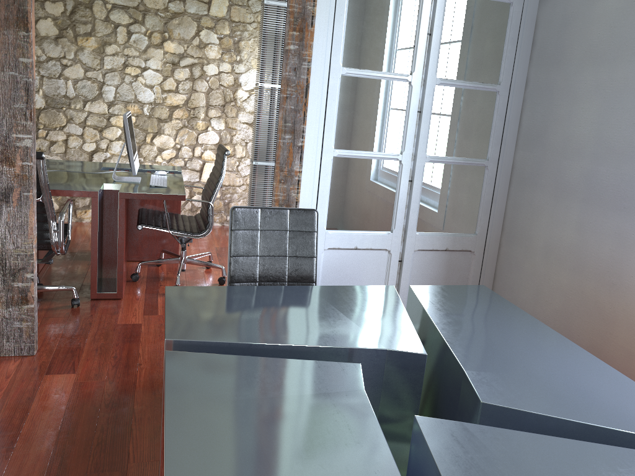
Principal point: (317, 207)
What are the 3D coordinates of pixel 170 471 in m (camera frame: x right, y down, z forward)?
(-0.31, 0.55, 1.15)

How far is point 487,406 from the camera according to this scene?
154 cm

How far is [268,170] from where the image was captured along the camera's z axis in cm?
287

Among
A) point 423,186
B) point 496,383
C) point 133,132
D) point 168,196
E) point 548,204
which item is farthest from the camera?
point 133,132

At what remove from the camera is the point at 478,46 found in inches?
120

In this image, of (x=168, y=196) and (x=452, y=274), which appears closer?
(x=452, y=274)

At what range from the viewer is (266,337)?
1.82 meters

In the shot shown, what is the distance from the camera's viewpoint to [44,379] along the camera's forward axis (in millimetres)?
2650

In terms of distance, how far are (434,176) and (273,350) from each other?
172 cm

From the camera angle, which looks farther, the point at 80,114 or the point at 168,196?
the point at 80,114

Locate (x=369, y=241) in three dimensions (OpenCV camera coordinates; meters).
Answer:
(0.30, 0.19, 3.12)

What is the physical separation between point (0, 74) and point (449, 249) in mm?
2525

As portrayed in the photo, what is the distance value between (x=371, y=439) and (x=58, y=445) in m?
1.50

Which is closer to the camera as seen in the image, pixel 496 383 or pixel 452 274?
pixel 496 383

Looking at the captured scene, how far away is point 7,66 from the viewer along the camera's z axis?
2.54m

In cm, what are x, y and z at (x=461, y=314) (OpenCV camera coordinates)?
(57, 43, 218)

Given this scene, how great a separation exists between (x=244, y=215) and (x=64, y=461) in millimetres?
1217

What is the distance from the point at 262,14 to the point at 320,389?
1923mm

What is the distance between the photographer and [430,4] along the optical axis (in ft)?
9.56

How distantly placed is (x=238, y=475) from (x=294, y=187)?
190 centimetres

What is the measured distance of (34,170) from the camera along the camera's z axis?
2.69 meters

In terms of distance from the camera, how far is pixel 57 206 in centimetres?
544

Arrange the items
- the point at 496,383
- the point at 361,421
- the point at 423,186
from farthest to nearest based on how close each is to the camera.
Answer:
the point at 423,186 → the point at 496,383 → the point at 361,421
